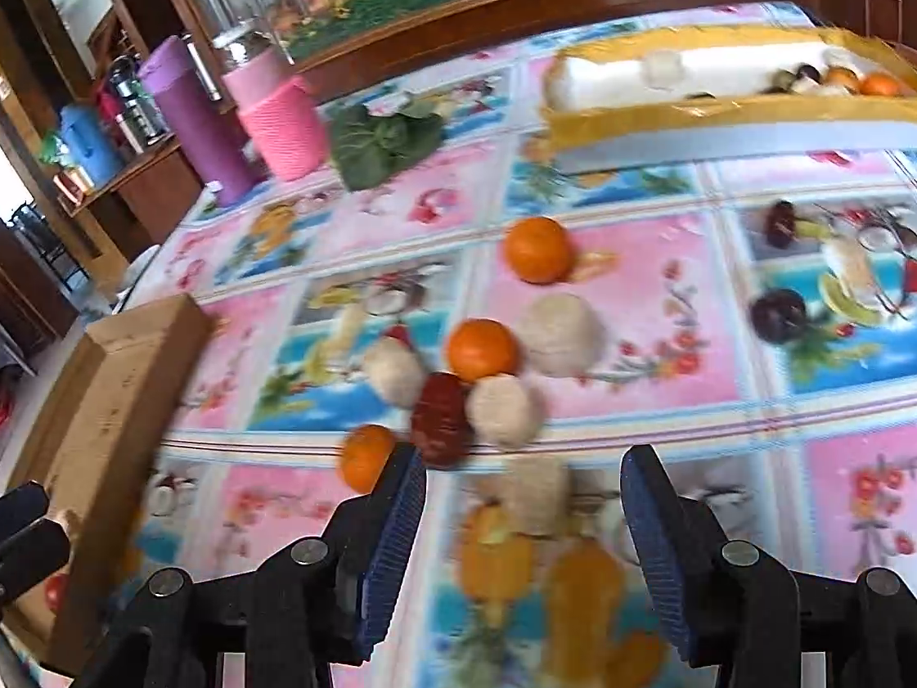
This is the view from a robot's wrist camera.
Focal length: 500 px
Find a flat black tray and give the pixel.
I don't see any flat black tray in this image.

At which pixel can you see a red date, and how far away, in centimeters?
(439, 419), 20 cm

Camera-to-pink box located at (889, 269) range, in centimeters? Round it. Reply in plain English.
There isn't a pink box in this view.

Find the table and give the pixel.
(896, 439)

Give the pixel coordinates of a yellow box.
(740, 120)

